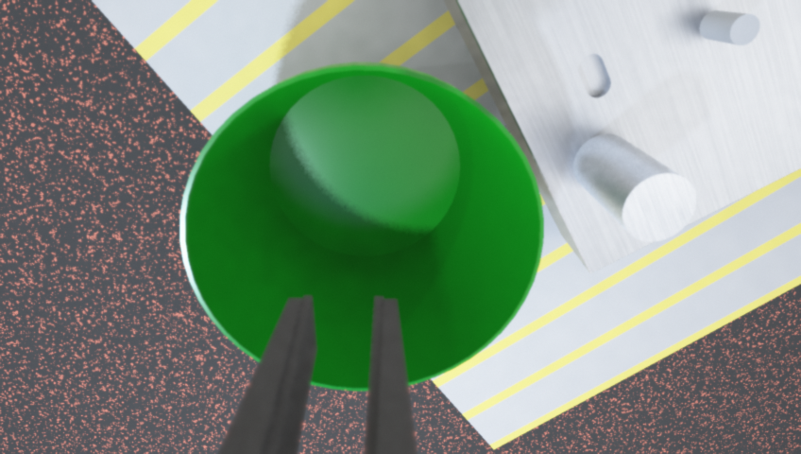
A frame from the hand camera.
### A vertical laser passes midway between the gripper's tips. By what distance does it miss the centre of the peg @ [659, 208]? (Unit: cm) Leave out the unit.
9.2

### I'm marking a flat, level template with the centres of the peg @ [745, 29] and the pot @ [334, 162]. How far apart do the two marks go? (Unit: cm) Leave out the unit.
13.3

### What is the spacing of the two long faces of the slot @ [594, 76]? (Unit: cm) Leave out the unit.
0.9

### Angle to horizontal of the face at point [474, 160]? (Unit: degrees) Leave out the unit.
76

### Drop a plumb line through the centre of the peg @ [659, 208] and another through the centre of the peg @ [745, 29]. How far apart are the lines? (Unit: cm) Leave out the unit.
5.6

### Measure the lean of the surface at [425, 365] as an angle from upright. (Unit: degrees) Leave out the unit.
4

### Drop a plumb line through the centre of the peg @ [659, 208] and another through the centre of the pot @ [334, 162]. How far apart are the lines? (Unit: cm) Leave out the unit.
8.9

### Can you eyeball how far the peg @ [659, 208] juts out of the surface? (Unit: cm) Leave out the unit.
4.3

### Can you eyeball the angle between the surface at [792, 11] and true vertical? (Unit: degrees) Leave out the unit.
90

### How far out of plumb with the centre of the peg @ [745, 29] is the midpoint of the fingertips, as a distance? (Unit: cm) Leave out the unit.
13.0

